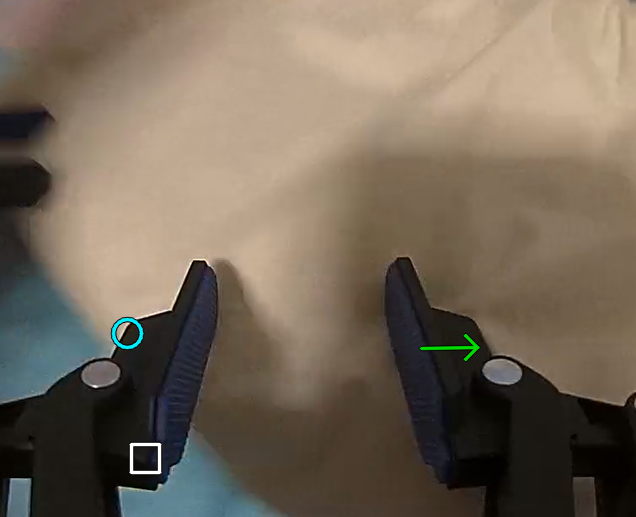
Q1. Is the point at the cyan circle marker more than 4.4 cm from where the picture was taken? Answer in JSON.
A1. {"answer": true}

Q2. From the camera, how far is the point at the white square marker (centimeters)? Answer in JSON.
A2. {"answer_cm": 6.7}

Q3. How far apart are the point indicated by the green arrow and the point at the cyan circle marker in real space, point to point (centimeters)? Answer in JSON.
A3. {"answer_cm": 6.4}

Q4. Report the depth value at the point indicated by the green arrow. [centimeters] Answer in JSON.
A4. {"answer_cm": 8.9}

